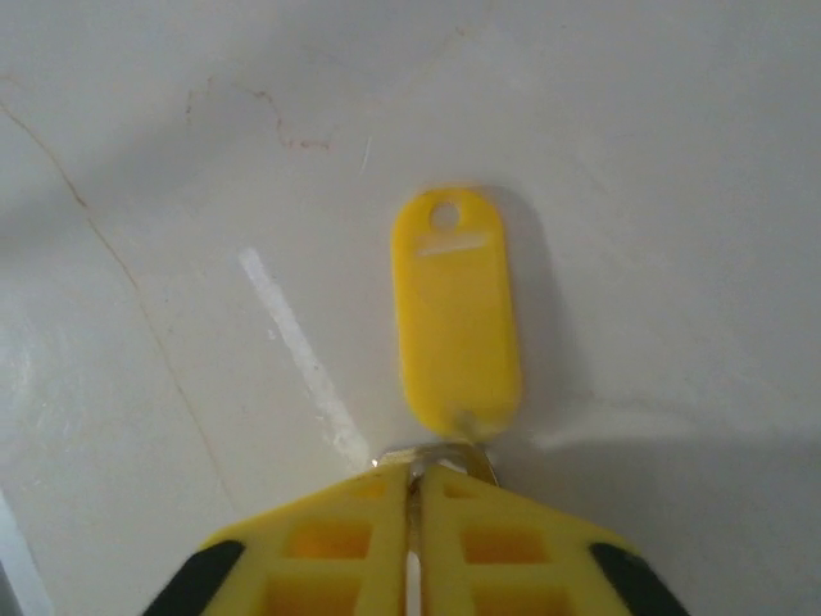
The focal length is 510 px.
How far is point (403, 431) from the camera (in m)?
0.100
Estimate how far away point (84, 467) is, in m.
0.115
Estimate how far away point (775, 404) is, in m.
0.087
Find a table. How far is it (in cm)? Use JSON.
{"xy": [667, 154], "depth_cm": 9.3}
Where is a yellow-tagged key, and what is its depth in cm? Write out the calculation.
Location: (456, 321)
Edges: (440, 188), (470, 440)
Size in pixels = √((470 - 440)² + (440 - 188)²) = 254 px
Physical size ≈ 4.9 cm
Distance = focal length · physical size / size in pixels = 510 · 4.9 / 254 = 9.8 cm
